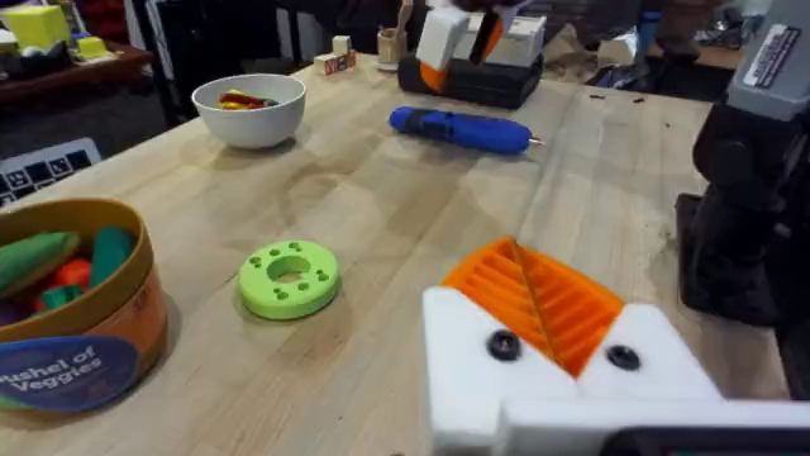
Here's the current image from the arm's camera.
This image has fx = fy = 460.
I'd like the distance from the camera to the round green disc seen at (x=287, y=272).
42.9 centimetres

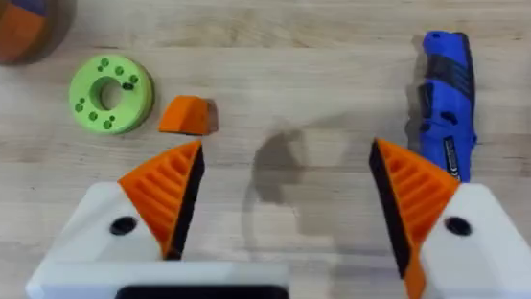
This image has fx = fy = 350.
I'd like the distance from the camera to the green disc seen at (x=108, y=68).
38.4 centimetres

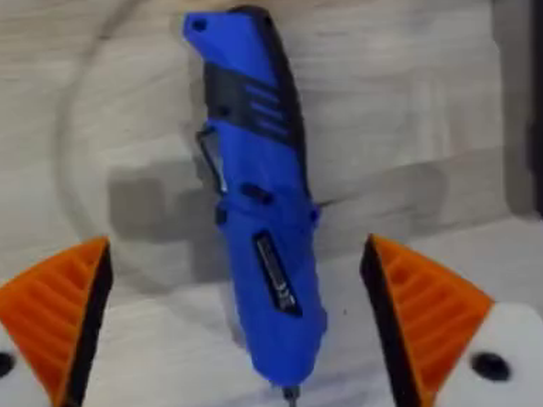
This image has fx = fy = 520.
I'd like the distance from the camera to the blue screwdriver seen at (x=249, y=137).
25.6 centimetres

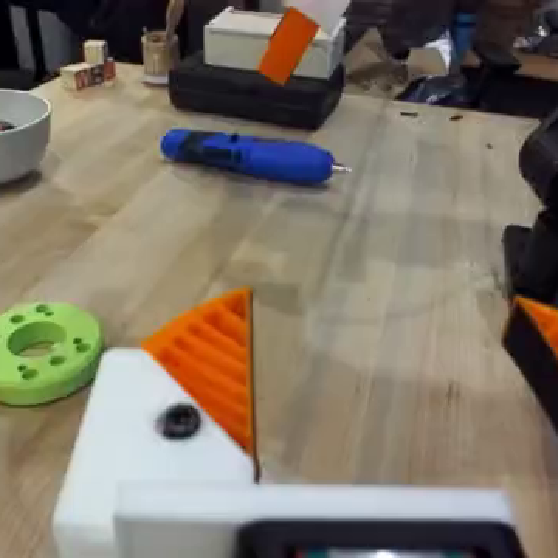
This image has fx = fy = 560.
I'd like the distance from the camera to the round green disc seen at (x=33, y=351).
40.3 centimetres

